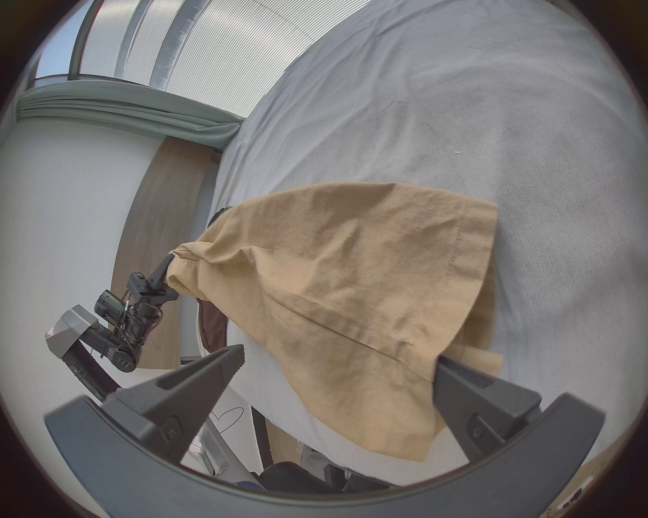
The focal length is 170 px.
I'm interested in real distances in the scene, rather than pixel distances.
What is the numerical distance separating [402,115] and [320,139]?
14.6 cm

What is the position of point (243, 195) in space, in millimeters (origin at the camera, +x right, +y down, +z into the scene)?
(-247, -198, 496)

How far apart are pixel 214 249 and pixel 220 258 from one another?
2.1 cm

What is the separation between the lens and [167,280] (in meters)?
0.240

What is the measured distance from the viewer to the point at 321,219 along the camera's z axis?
14.4cm

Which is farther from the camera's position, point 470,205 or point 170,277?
point 170,277

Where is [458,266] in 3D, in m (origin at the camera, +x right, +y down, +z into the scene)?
(0.072, 0.004, 0.079)

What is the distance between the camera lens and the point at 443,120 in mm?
125

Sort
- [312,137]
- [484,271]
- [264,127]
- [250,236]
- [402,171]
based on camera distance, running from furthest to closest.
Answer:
1. [264,127]
2. [312,137]
3. [250,236]
4. [402,171]
5. [484,271]

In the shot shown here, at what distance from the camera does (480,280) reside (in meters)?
0.069

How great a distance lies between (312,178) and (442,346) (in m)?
0.265

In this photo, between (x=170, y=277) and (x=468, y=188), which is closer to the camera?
(x=468, y=188)

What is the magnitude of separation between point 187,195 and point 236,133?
53.3 cm

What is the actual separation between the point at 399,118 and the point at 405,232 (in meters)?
0.163

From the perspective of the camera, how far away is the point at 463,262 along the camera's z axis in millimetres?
77

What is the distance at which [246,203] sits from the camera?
0.206 metres

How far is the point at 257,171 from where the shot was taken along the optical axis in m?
0.449

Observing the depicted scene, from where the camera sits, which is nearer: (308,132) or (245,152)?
(308,132)

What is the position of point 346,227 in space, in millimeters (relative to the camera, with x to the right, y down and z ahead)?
(18, -24, 133)

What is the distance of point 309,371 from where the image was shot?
0.099 meters

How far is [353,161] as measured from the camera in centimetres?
20.4

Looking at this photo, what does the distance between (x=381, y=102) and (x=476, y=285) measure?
0.251 meters

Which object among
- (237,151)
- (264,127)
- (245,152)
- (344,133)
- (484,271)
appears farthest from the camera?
(237,151)
